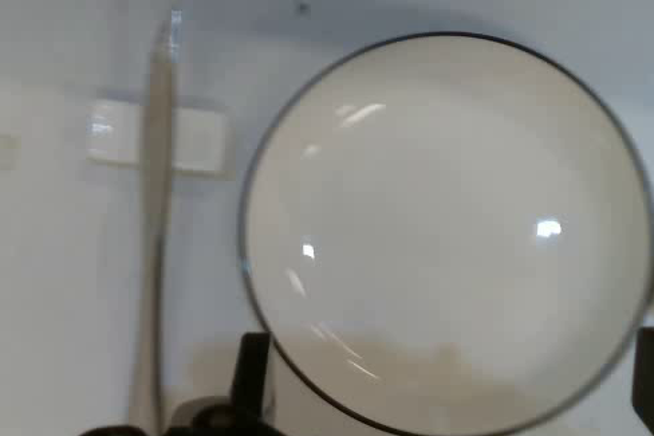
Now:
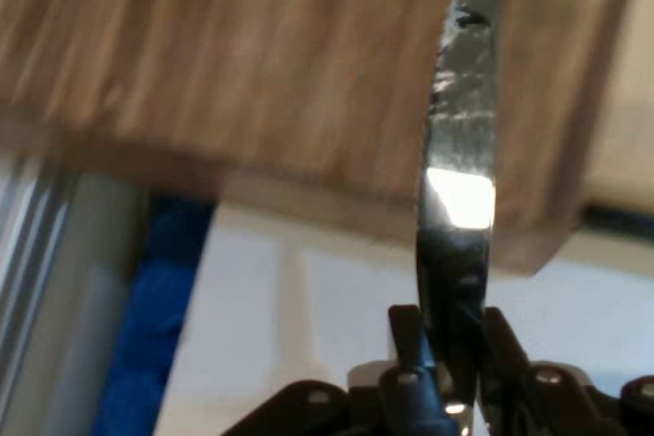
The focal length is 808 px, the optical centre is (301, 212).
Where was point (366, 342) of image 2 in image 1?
[157, 5]
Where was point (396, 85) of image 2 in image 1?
out of view
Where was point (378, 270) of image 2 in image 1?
out of view
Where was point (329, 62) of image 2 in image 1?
out of view
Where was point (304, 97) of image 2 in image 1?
out of view
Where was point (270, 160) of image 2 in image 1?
out of view
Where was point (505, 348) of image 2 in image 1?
on the gripper
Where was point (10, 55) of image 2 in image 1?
out of view
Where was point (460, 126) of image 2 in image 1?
out of view
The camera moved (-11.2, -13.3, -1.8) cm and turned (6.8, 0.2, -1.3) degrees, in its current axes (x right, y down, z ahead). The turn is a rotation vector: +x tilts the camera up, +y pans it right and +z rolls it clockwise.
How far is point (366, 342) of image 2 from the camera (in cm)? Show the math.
In image 1: (157, 5)
Lens distortion: small
Corrected for the turn = (157, 5) rotated by (-6.8, -0.2, 1.3) degrees = (161, 101)
Disparity in y = 101 - 342 = -241 px
Pixels from centre = 101 - 212 = -111 px
Depth = (focal length * move down - pixels from centre * move ahead) / disparity = (808 * (-13.3) - (-111) * (-1.8)) / (-241) = (-10746.4 - 199.8) / (-241) = -10946.2 / (-241) = 45.4 cm
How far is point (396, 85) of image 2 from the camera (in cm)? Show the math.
In image 1: out of view, so can't triangulate
Depth ≈ 34.9 cm
